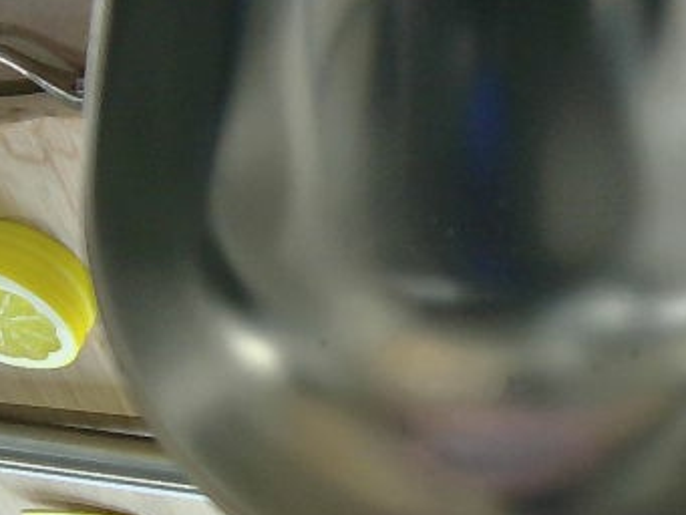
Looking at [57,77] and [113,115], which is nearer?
[113,115]

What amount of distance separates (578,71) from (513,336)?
0.119 ft

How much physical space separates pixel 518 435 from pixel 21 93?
24.9 centimetres

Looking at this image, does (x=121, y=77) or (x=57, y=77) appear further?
(x=57, y=77)

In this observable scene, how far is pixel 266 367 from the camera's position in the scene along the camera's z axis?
0.401 ft

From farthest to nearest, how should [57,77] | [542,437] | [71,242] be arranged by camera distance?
[71,242], [57,77], [542,437]

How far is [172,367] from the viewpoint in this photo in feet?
0.415

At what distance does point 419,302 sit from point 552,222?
2.0 cm

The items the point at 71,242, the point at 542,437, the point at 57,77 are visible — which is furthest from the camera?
the point at 71,242

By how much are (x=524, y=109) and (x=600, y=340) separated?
0.032 m

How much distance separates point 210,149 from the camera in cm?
12.4

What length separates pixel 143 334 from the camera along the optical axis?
12.8cm

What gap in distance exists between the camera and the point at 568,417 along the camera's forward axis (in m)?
0.118

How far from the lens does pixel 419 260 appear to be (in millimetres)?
120

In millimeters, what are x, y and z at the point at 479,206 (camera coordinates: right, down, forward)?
(18, -7, 120)

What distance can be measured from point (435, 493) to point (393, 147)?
0.045 m

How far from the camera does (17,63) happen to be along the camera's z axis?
0.299 m

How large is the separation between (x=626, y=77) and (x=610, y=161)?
1.2 cm

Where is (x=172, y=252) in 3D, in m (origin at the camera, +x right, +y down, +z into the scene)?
(-0.023, -0.001, 0.125)

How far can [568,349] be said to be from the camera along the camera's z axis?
119mm

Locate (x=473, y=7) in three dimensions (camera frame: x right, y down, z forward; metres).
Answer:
(0.017, -0.033, 0.122)

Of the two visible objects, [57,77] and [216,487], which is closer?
[216,487]

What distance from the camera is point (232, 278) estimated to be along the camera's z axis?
123 millimetres
